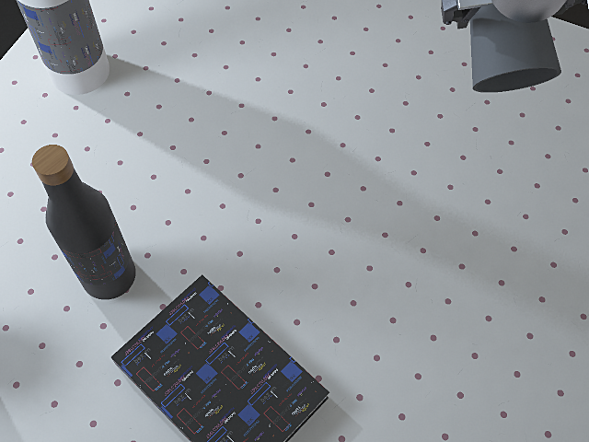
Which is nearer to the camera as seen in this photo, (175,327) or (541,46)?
(541,46)

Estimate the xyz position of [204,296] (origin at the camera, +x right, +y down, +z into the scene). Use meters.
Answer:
(-0.095, 0.080, 0.787)

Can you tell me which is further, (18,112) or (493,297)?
(18,112)

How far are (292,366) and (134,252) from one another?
22.4 centimetres

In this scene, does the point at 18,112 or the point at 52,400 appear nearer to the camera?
the point at 52,400

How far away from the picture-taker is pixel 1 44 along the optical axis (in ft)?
6.13

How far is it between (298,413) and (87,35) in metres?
0.49

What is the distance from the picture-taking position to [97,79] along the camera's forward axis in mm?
932

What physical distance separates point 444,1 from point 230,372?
405mm

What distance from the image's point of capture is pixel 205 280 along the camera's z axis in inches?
31.33

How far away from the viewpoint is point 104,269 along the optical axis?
0.75m

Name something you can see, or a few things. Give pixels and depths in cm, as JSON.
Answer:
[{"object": "bottle", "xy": [84, 226], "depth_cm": 67.7}]

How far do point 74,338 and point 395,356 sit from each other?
0.34 meters

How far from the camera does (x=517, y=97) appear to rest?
944 millimetres

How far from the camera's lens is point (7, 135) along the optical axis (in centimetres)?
90.8

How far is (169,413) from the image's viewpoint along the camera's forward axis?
0.73 m

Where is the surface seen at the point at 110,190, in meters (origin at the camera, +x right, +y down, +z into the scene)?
(-0.215, -0.036, 0.873)

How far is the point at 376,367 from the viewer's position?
2.540 feet
